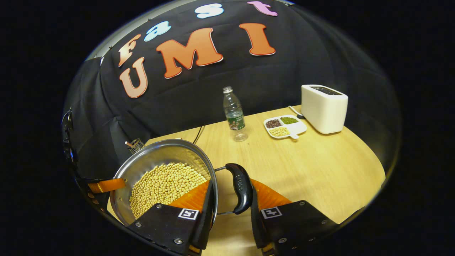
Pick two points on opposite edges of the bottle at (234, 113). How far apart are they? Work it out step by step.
Physical size: about 5.9 cm
Endpoints: (225, 116), (242, 111)
Size in pixels = sqrt((242 - 225)^2 + (116 - 111)^2) = 18 px
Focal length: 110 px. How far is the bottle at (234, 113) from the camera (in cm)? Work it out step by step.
Depth = focal length * physical size / size in pixels = 110 * 5.9 / 18 = 36.1 cm
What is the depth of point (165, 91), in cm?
57.3
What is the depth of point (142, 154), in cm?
20.0
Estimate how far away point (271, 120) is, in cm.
47.7
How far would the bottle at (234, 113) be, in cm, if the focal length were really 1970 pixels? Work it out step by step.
Depth = focal length * physical size / size in pixels = 1970 * 5.9 / 18 = 645.7 cm
